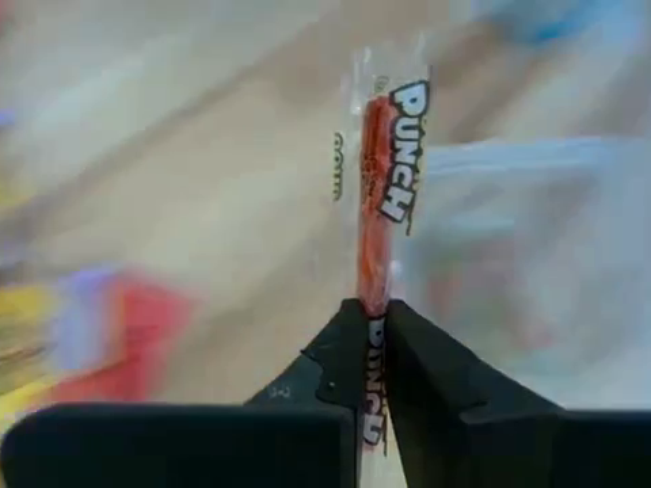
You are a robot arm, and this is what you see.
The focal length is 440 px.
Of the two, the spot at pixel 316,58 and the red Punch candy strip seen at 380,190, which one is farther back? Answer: The spot at pixel 316,58
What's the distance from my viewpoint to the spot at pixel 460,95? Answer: Around 36.9 centimeters
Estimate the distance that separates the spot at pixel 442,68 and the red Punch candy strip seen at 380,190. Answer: Around 31.9 centimeters
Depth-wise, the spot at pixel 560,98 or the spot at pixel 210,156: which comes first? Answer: The spot at pixel 210,156
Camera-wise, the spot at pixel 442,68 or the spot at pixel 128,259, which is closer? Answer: The spot at pixel 128,259
